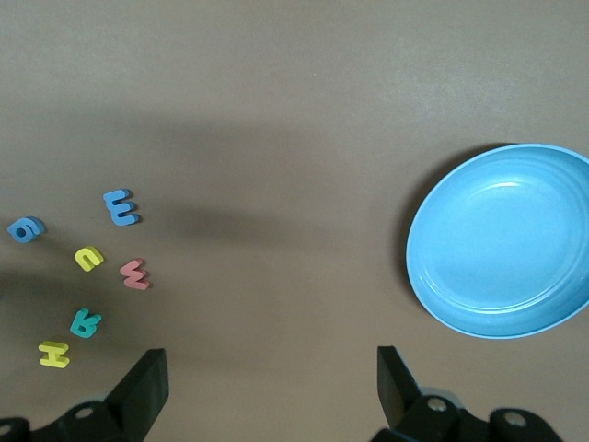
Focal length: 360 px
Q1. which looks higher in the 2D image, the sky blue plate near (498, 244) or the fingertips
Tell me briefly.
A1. In the 2D image, the sky blue plate near (498, 244) appears higher than the fingertips.

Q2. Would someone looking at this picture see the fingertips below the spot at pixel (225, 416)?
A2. No.

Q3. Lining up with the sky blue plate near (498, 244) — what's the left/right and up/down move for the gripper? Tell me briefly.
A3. The move is 215 mm right and 15 mm up.

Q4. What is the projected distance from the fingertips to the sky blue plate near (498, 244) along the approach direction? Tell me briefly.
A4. About 193 mm.

